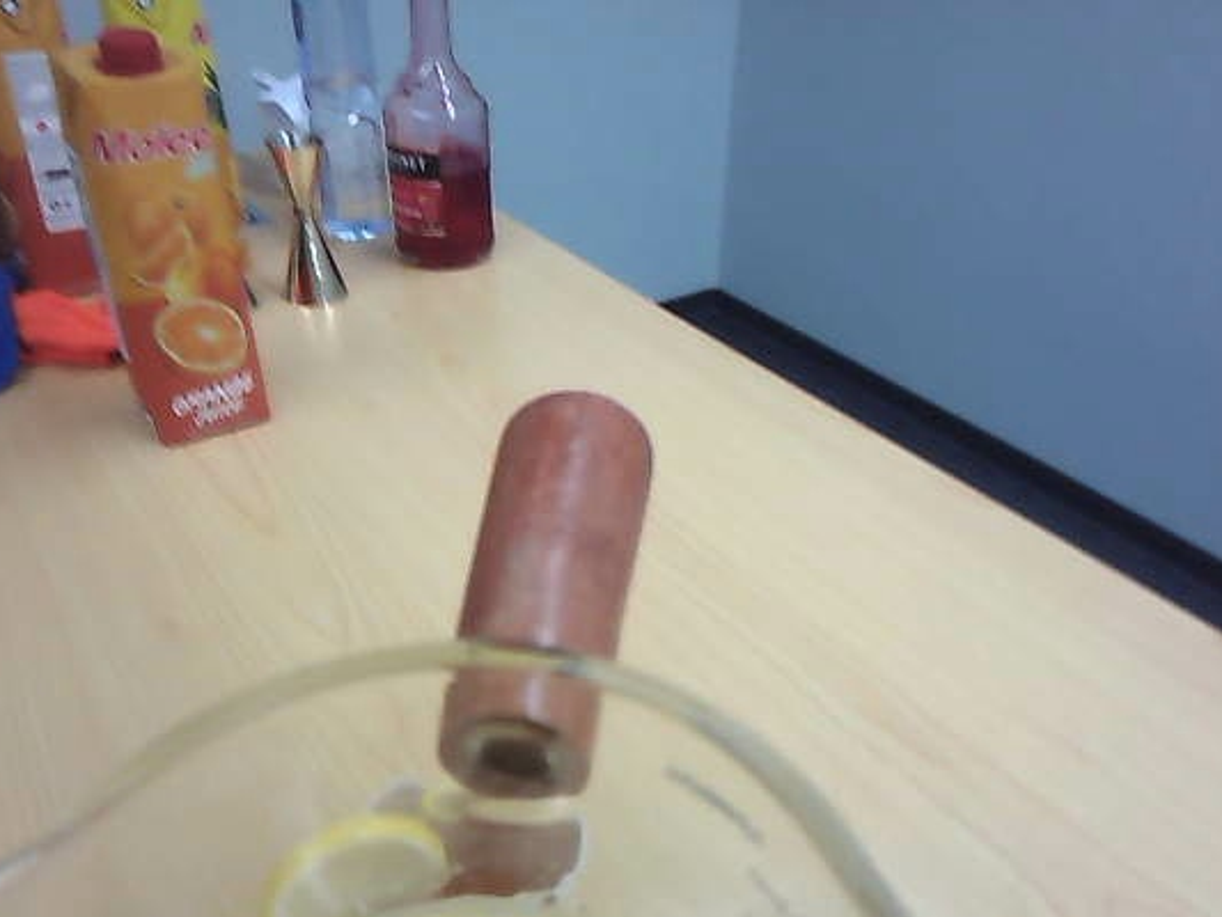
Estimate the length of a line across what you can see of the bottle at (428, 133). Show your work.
True size ≈ 7.9 cm
Opposite edges: (388, 136), (487, 131)
Apparent size = √((487 − 388)² + (136 − 131)²) = 99 px
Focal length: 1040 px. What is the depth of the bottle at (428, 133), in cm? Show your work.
Depth = focal length × true size ÷ apparent size = 1040 × 7.9 ÷ 99 = 83.0 cm
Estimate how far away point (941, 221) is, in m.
1.805
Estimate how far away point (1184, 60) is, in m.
1.355
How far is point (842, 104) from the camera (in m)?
1.924
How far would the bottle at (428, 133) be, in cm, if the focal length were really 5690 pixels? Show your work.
Depth = focal length × true size ÷ apparent size = 5690 × 7.9 ÷ 99 = 454.1 cm
